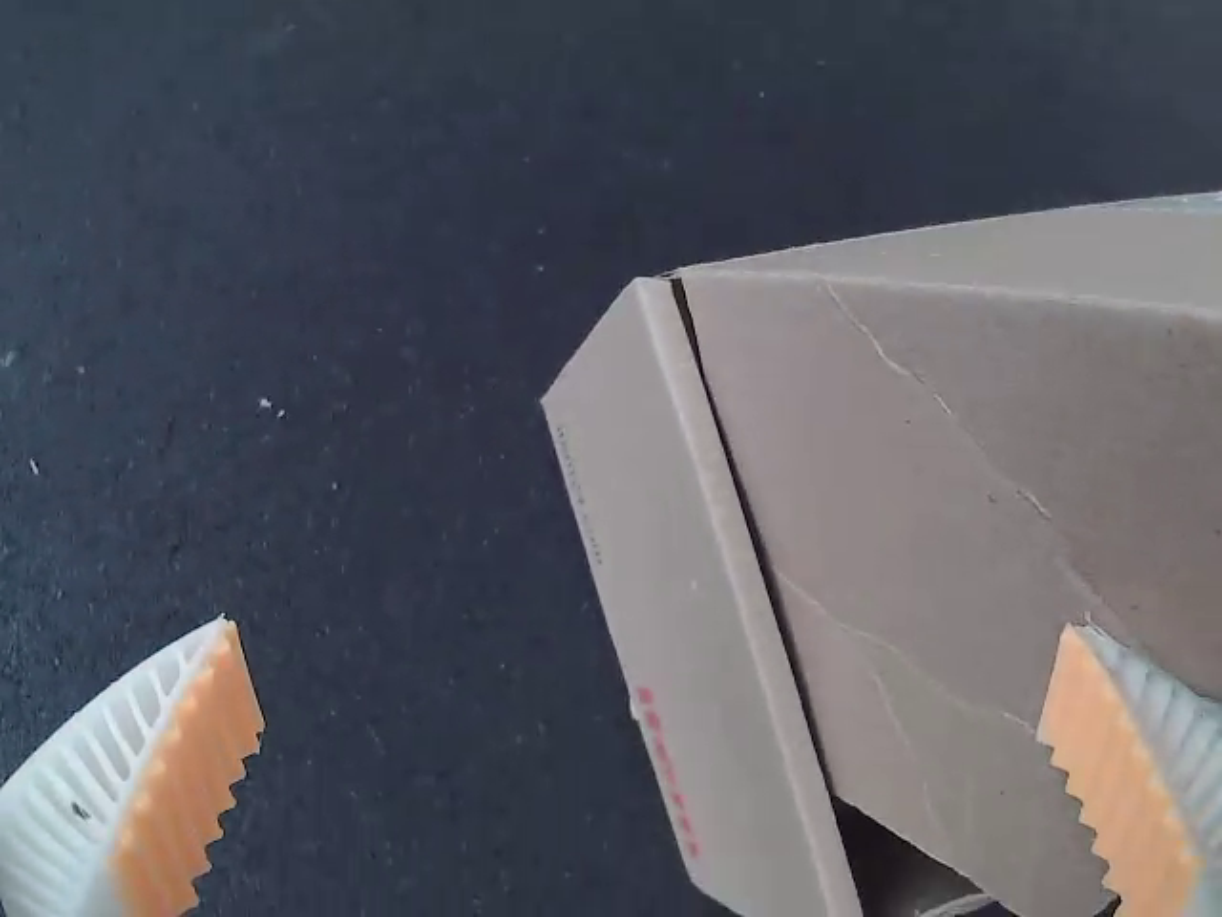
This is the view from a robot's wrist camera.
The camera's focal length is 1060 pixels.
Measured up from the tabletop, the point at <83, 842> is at 6 in.
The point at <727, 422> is 4 in above the tabletop.
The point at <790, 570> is 4 in above the tabletop.
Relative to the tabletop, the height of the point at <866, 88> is 0 in.
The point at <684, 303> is 4 in above the tabletop.
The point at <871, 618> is 4 in above the tabletop.
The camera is 10 in above the tabletop.
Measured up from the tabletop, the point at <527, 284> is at 0 in.
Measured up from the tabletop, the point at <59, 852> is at 6 in.
